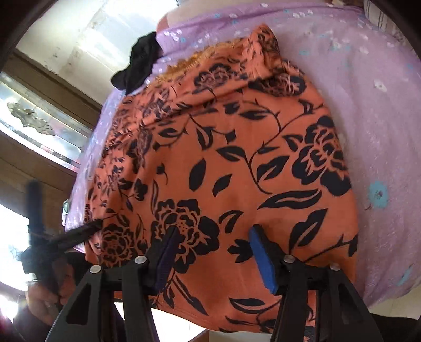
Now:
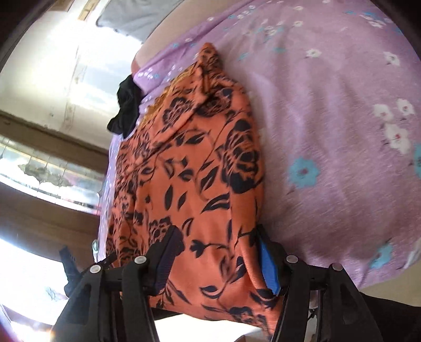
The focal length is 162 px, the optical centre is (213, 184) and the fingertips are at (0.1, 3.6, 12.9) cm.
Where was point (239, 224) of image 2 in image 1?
[337, 231]
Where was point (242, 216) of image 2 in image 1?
[343, 223]
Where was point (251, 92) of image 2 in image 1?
[321, 91]
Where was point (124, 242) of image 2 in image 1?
[112, 217]
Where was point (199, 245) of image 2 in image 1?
[245, 247]
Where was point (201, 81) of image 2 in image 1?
[262, 56]
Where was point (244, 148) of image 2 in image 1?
[335, 145]
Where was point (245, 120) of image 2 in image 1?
[330, 118]
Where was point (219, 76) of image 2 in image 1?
[284, 60]
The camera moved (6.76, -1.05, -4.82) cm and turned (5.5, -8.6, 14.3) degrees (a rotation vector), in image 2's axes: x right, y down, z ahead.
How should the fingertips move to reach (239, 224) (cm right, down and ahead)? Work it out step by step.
Same point in image 1: (337, 231)
Lens distortion: too large to triangulate
Estimated depth ≈ 11.1 cm
Right of the camera = (x - centre x) × depth / focal length = (239 - 213) × 11.1 / 162 = 1.8 cm
Down from the camera = (y - centre y) × depth / focal length = (224 - 184) × 11.1 / 162 = 2.7 cm
From the fingertips = (right, down, depth) - fingertips = (1.8, 2.7, 11.1) - (0.1, 3.6, 12.9) = (1.7, -0.9, -1.8) cm
Between the fingers? maybe
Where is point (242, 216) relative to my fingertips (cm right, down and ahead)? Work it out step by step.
Same point in image 1: (343, 223)
Lens distortion: too large to triangulate
Estimated depth ≈ 11.1 cm
Right of the camera = (x - centre x) × depth / focal length = (242 - 213) × 11.1 / 162 = 2.0 cm
Down from the camera = (y - centre y) × depth / focal length = (216 - 184) × 11.1 / 162 = 2.2 cm
From the fingertips = (right, down, depth) - fingertips = (2.0, 2.2, 11.1) - (0.1, 3.6, 12.9) = (1.9, -1.4, -1.8) cm
Between the fingers? no
